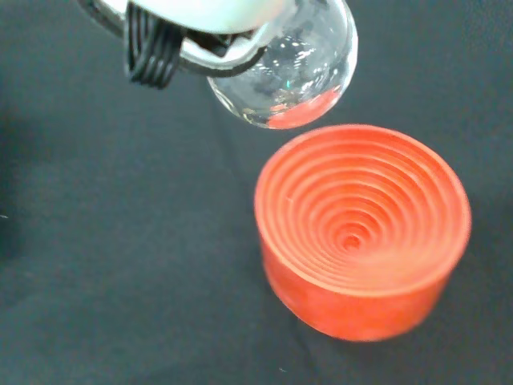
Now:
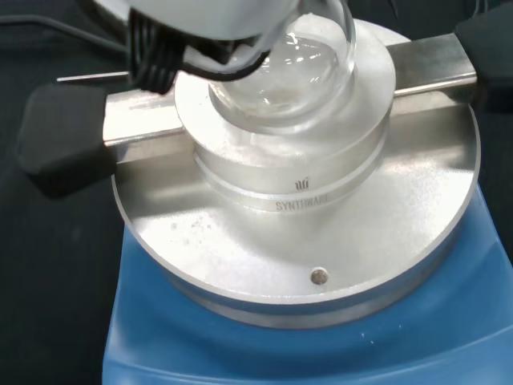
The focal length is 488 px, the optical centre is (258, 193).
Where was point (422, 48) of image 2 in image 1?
out of view
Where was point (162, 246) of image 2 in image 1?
out of view
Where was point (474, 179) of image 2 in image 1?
out of view
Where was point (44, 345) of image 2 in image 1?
out of view
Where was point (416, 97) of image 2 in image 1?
out of view
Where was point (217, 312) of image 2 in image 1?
out of view
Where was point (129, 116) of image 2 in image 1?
out of view
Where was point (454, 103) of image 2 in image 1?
out of view
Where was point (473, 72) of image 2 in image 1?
out of view
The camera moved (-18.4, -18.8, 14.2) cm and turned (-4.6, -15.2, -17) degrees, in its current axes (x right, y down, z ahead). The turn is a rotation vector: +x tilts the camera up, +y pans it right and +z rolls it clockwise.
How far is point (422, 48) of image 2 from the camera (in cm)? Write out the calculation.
In image 1: out of view, so can't triangulate
Estimated depth ≈ 18.0 cm
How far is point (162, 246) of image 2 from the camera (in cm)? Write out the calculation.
In image 1: out of view, so can't triangulate
Estimated depth ≈ 17.3 cm
